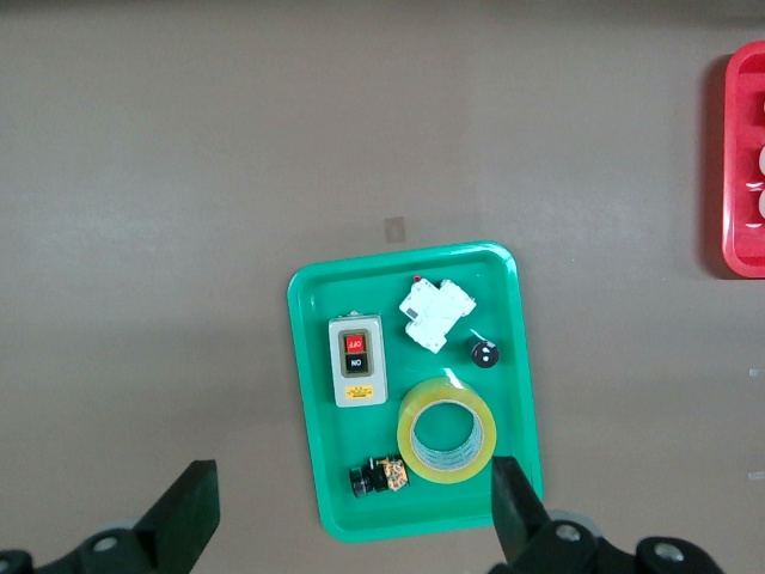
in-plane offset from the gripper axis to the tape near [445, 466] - Right 8 centimetres / down 17 centimetres
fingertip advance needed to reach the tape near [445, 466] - 34 centimetres
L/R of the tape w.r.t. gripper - Right
